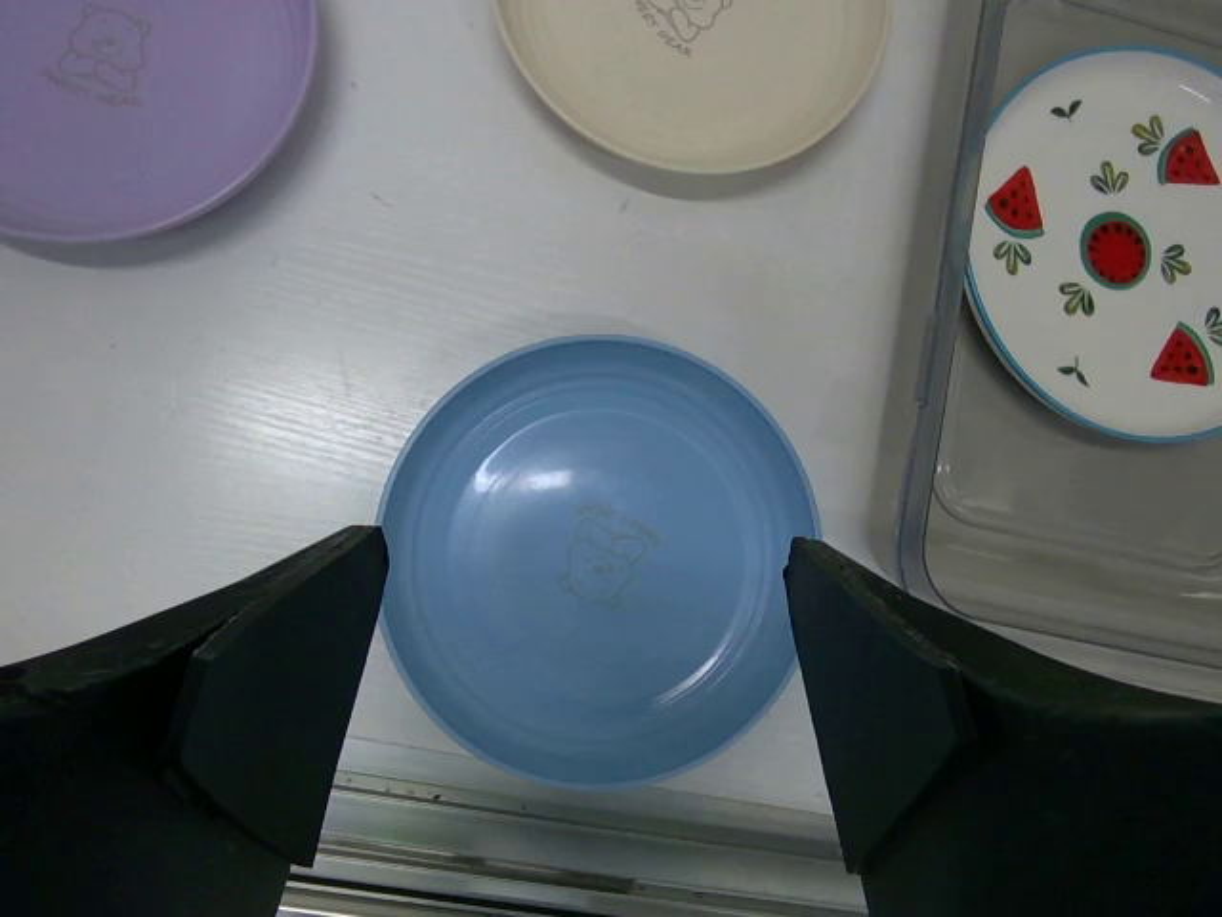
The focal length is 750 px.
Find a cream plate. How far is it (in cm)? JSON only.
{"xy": [715, 86], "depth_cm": 37.4}
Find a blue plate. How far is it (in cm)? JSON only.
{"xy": [592, 514], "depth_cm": 34.8}
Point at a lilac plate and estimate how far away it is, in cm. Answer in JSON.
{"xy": [142, 106], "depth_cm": 33.6}
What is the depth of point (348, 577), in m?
0.13
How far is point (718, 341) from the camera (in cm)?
36.7
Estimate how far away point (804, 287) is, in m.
0.37
